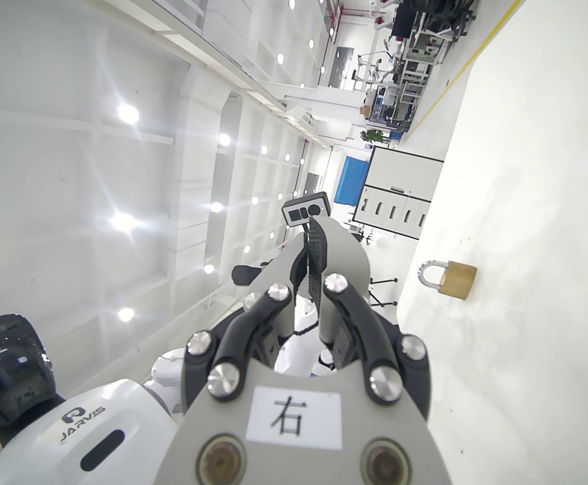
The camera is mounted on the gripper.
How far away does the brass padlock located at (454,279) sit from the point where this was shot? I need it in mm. 296 millimeters
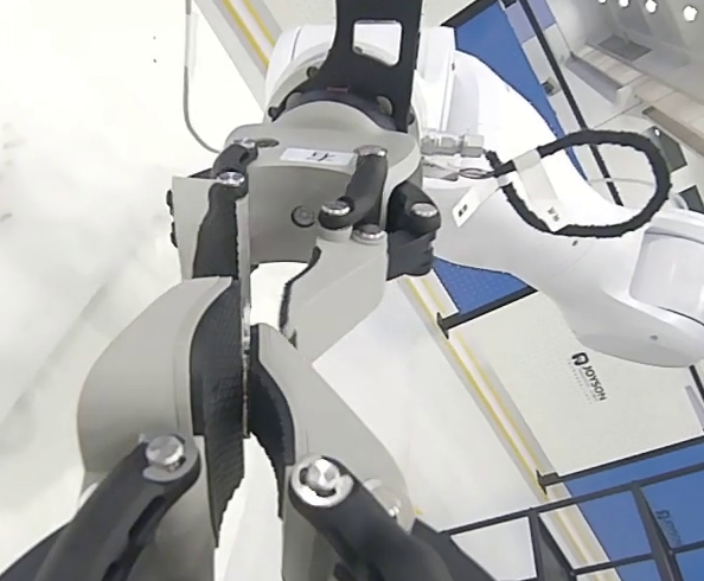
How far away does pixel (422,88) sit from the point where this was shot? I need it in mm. 291 millimeters
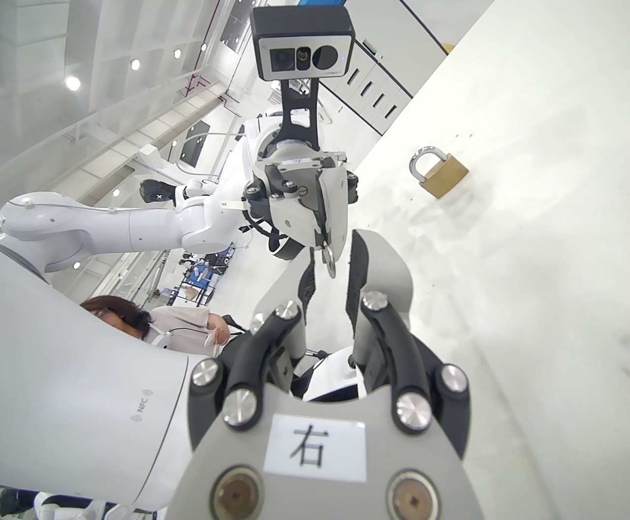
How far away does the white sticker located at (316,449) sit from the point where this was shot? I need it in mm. 51 millimeters
